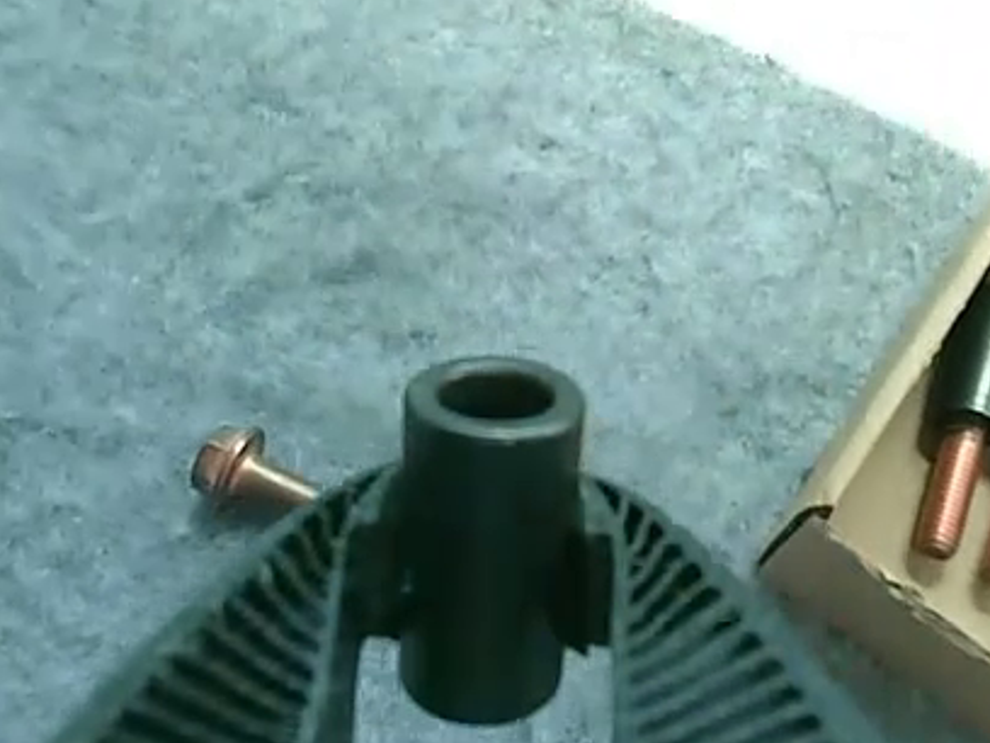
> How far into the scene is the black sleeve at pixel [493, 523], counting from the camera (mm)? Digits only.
102
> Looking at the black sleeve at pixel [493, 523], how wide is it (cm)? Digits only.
1.9
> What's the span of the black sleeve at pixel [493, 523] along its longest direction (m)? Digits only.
0.037
